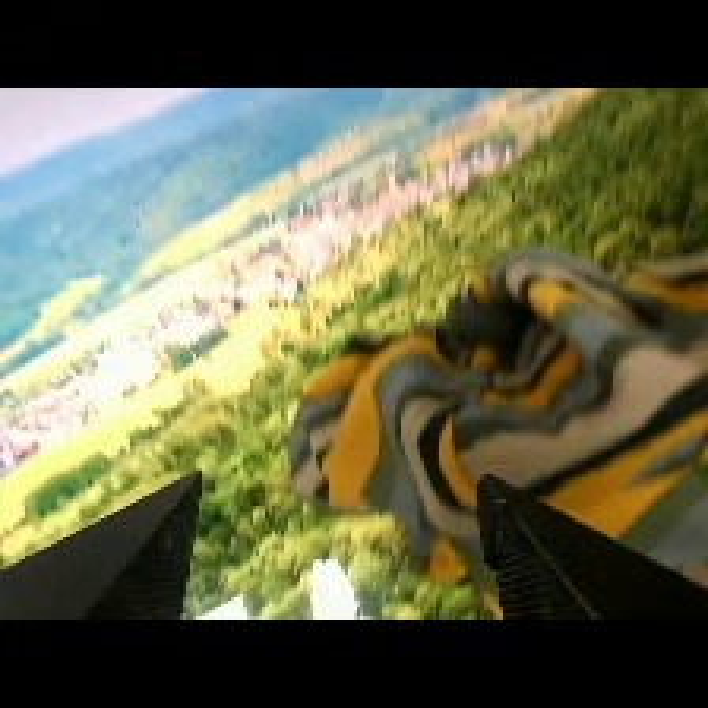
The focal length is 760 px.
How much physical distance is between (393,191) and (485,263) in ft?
0.260

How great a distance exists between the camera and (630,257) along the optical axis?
501mm

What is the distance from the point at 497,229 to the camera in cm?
50.6

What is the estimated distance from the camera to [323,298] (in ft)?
1.620

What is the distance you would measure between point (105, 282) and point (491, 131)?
280 millimetres

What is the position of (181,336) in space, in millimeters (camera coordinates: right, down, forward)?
(-96, -19, 485)

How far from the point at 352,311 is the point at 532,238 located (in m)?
0.130

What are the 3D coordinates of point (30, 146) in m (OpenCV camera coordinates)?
(-0.200, -0.146, 0.504)

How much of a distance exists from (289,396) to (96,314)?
0.440ft

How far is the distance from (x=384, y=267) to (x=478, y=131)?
12.0 cm

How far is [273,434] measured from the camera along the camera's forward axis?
47.7cm

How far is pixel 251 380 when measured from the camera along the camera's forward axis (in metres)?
0.481

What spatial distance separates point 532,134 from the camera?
52.3 centimetres

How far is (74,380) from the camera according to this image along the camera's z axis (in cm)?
47.7

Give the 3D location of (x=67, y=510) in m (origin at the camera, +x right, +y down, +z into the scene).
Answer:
(-0.162, 0.088, 0.464)

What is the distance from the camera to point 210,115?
517 mm

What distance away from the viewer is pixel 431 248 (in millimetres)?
503

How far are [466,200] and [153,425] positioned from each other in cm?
25.3
